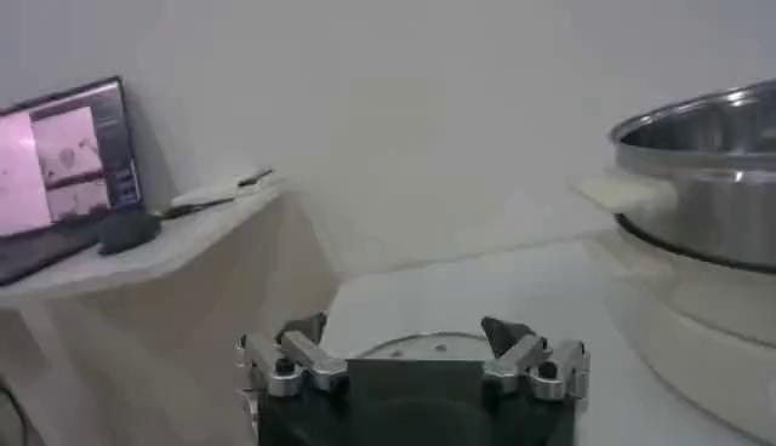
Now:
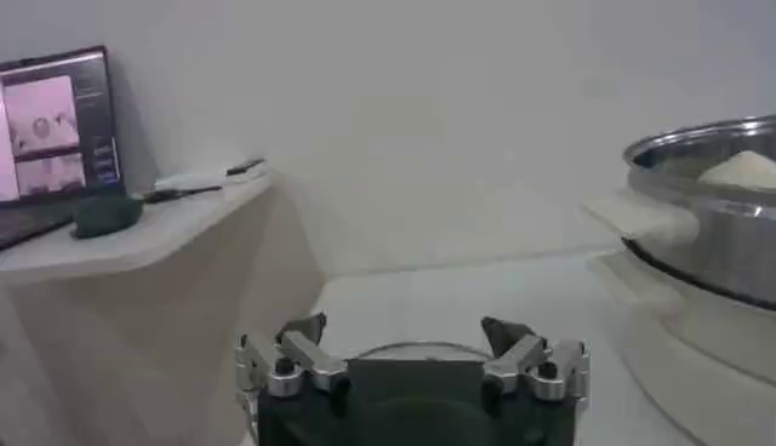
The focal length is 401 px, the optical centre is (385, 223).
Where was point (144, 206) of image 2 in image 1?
[162, 222]
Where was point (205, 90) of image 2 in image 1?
[213, 108]
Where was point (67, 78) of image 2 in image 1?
[87, 108]
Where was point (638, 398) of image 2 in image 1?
[644, 372]
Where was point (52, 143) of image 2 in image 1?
[78, 171]
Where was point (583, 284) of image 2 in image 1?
[591, 267]
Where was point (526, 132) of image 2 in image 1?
[524, 123]
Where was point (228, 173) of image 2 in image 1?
[240, 185]
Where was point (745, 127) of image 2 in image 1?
[730, 99]
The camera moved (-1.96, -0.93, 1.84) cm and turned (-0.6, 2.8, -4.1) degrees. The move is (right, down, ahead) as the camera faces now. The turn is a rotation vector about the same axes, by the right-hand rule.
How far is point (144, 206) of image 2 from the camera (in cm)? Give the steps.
Same point in image 1: (162, 222)
Lens distortion: small
With the camera's turn undone = (162, 222) rotated by (0.6, -2.8, 4.1) degrees = (136, 201)
Parallax in x = 136 - 144 = -8 px, too small to triangulate
Depth ≈ 57.1 cm
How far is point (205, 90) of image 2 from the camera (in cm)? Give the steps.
Same point in image 1: (213, 108)
Lens distortion: small
With the camera's turn undone = (213, 108) rotated by (0.6, -2.8, 4.1) degrees = (198, 88)
Parallax in x = 198 - 205 = -7 px, too small to triangulate
Depth ≈ 66.6 cm
